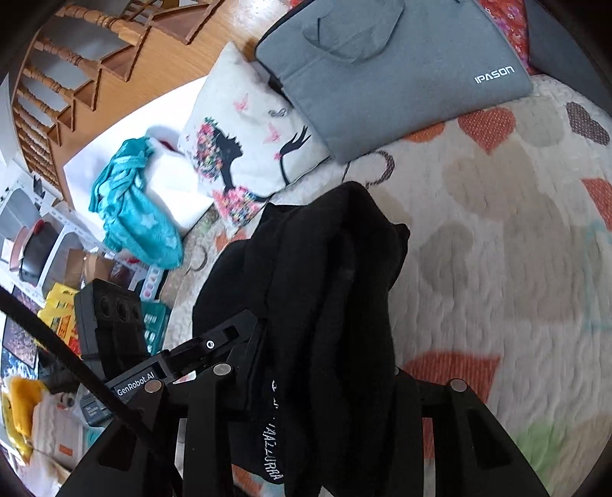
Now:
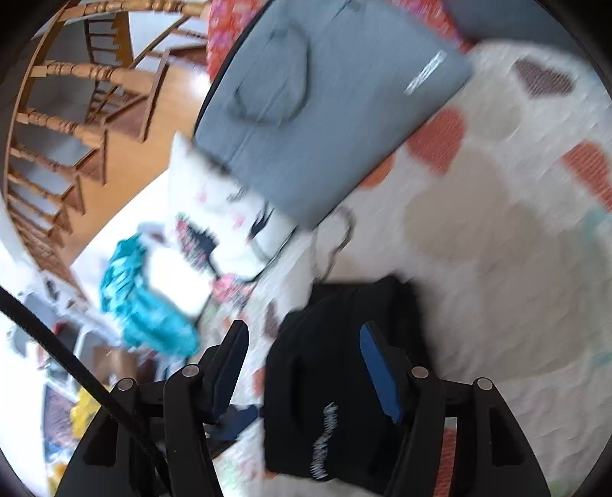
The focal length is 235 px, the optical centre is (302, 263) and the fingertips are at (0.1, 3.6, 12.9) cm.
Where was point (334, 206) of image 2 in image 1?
[374, 149]
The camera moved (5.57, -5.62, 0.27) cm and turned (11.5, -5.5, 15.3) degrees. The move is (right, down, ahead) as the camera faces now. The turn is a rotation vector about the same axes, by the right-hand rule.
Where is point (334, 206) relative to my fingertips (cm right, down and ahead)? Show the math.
Match in image 1: (374, 149)
Lens distortion: too large to triangulate
Depth ≈ 35.1 cm
Right of the camera ≈ 4.9 cm
Down from the camera ≈ -8.7 cm
Offset = (right, down, depth) - fingertips = (4.9, -8.7, 35.1) - (0.1, 3.6, 12.9) = (4.8, -12.3, 22.2) cm
Between the fingers? no
